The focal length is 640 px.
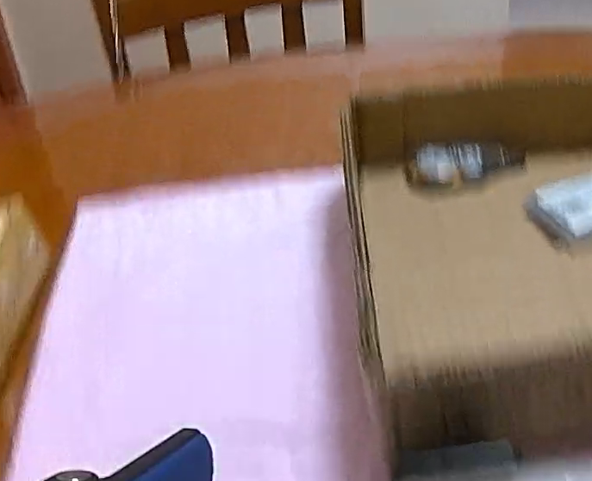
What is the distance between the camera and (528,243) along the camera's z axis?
14.71 inches

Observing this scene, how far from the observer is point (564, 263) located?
1.163 ft

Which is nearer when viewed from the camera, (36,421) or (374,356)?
(374,356)

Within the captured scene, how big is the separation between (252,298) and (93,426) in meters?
0.124

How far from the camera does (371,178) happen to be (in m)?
0.451

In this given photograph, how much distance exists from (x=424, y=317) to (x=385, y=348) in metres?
0.030

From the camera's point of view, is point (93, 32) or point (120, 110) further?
point (93, 32)

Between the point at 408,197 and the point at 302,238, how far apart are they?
0.248ft

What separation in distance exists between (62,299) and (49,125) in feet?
0.942

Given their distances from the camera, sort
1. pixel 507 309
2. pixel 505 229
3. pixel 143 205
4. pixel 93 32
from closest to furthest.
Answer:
1. pixel 507 309
2. pixel 505 229
3. pixel 143 205
4. pixel 93 32

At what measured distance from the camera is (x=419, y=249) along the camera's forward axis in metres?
0.384

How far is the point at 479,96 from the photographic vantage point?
1.400 feet

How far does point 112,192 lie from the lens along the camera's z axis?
0.512m

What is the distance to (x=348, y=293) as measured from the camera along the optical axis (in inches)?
15.05

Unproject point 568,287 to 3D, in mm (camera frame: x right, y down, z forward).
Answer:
(153, 26, 339)

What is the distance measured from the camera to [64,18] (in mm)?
2081

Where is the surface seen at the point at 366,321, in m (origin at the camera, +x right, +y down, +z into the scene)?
(0.029, 0.033, 0.260)
